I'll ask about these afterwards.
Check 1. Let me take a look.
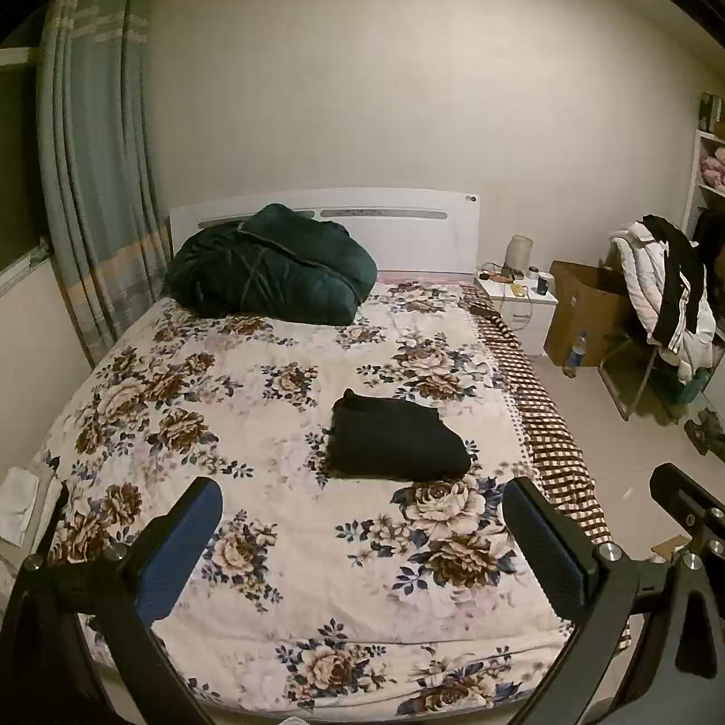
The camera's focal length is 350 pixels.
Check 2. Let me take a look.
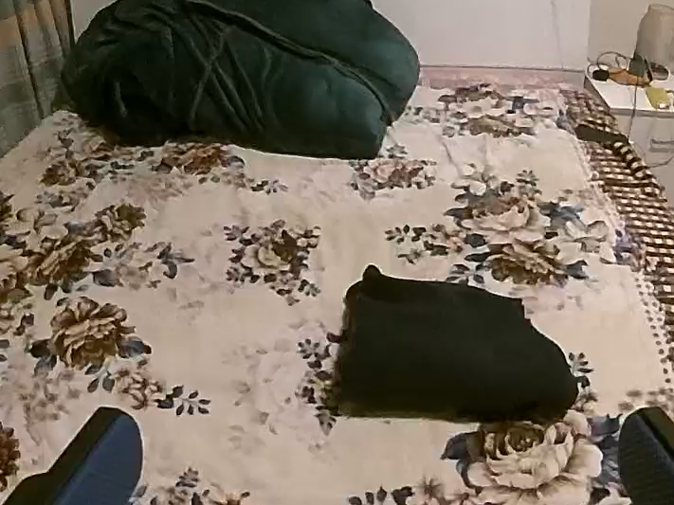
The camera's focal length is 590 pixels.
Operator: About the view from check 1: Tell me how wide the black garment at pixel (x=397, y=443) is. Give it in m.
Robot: about 0.354 m
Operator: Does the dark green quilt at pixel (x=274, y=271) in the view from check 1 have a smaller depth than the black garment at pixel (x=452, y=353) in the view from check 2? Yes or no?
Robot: no
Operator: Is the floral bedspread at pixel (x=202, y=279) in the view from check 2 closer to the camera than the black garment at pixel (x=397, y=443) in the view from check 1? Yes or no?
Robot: no
